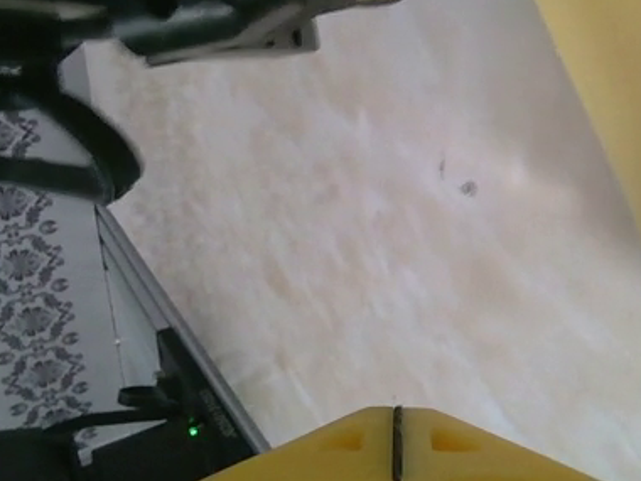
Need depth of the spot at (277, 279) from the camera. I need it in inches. 10.4 inches
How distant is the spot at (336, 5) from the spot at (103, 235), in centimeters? 56.0 centimeters
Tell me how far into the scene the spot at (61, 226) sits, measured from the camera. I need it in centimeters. 61.7 centimeters
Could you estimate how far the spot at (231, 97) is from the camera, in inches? 10.3 inches
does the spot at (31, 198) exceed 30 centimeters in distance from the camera Yes
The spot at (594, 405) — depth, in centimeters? 12.8 centimeters
